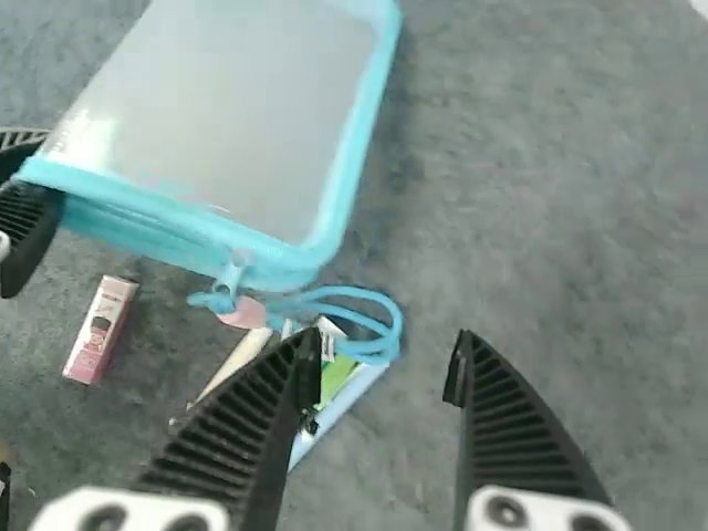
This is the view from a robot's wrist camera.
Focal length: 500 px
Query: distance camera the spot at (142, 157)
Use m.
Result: 0.210 m or so.
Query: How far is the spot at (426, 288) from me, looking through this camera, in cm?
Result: Around 30.5 cm.
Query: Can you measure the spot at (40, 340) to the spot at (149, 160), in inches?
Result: roughly 5.7 in
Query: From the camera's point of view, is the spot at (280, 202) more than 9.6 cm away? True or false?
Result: true
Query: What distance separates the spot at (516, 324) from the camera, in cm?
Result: The spot at (516, 324) sits about 30.8 cm away.
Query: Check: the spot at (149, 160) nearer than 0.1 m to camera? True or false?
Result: false
